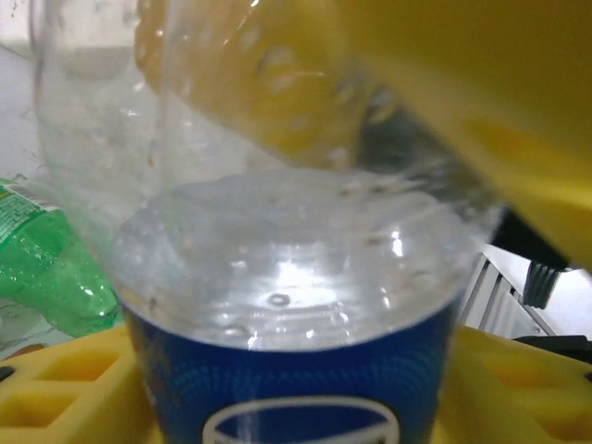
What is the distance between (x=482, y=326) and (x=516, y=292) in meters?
0.149

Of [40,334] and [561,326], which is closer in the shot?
[40,334]

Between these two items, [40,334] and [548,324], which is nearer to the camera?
[40,334]

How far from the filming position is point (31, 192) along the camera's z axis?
0.225 m

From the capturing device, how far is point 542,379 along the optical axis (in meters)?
0.068

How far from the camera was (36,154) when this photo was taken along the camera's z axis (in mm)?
292

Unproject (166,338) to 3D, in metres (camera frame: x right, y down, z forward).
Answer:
(-0.019, 0.018, 0.054)

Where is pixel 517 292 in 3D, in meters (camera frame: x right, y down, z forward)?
(0.367, 0.119, 0.591)

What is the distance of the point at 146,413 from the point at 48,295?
0.176 metres

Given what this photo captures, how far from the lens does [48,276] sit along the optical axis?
207 mm

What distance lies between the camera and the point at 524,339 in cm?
33.0

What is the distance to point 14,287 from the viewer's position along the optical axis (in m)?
0.203

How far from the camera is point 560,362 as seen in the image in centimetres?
6.9

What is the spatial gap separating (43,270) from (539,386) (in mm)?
236

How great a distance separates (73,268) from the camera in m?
0.212

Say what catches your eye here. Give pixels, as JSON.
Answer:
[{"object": "blue-labelled bottle", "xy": [277, 277]}]

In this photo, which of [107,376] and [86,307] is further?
[86,307]
